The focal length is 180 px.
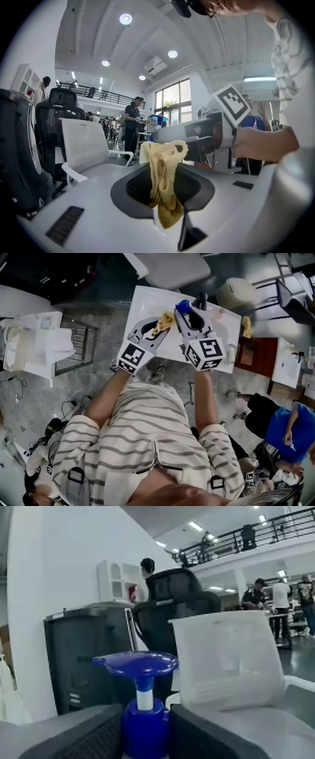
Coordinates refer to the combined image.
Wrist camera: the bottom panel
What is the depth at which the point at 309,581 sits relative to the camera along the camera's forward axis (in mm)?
3663

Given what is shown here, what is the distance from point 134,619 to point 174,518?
634.7cm

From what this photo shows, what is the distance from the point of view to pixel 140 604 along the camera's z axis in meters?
1.023

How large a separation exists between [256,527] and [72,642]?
638.0cm

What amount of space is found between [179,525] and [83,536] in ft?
15.693

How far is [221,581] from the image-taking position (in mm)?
5779

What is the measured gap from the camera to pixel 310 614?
145.43 inches

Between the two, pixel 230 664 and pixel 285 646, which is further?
pixel 285 646

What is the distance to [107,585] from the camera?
249.4 cm

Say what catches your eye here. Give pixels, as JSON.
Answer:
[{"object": "dispenser", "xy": [142, 730]}]

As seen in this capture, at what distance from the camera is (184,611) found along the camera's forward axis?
89.0cm

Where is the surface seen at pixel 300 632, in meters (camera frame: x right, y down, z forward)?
(4.542, 0.069, 5.020)

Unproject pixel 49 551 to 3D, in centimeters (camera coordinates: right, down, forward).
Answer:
(-135.5, -101.6, 192.5)

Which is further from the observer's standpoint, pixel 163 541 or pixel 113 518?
pixel 163 541

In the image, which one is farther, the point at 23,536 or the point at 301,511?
the point at 301,511

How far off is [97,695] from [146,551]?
3063 millimetres

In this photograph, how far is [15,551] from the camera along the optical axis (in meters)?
1.036

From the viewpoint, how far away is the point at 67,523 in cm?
212.3
